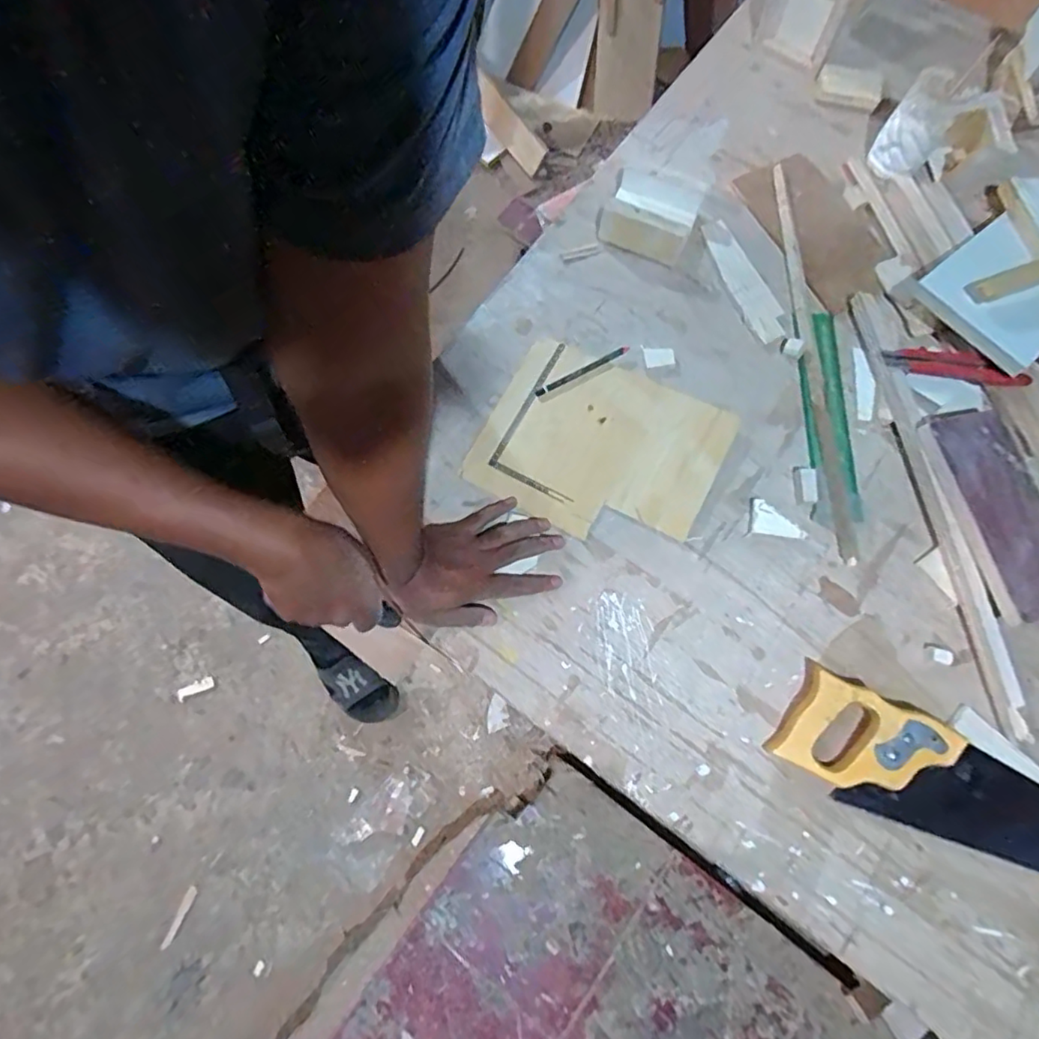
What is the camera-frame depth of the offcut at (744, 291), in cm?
70.1
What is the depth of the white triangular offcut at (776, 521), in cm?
61.6
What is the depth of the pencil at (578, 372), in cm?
67.1
